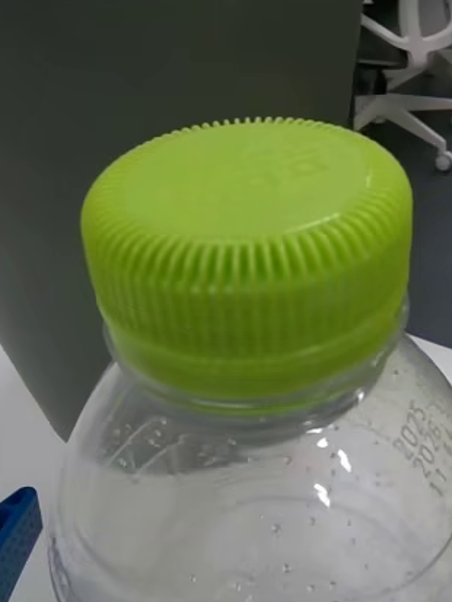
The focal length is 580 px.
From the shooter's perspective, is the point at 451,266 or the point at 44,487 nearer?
the point at 44,487

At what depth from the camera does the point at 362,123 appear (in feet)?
7.202

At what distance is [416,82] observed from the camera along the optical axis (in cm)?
265.9

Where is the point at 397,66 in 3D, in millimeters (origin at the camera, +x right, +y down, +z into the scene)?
(568, -777, 1908)

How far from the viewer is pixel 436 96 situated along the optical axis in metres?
2.544

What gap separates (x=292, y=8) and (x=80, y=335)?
128 mm

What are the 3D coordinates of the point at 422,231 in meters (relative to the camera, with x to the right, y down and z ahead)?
(0.600, -0.214, 1.743)

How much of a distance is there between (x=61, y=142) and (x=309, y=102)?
77 mm

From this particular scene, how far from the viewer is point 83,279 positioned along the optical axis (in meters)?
0.191

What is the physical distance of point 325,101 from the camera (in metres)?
0.189

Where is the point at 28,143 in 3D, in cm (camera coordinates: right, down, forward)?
(-5.3, -4.2, 15.8)

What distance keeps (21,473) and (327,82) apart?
0.226m

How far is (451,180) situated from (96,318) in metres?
2.022

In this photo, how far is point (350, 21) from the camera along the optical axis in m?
0.184

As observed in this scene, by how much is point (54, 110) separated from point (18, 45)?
1.7cm

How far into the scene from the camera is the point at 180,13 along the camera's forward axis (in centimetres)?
14.0

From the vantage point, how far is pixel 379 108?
2.182 m

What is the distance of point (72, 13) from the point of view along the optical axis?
5.31 inches
